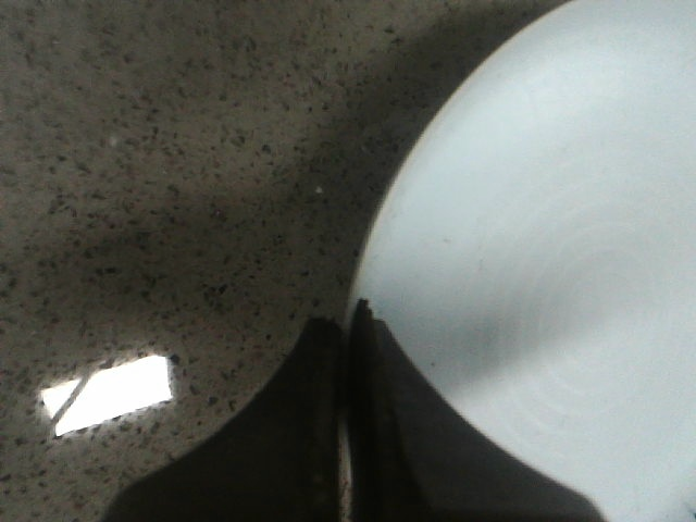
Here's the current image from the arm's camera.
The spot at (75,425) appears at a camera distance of 16.1 cm.
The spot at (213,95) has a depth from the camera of 16.7 cm.
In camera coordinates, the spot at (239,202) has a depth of 16.9 cm.
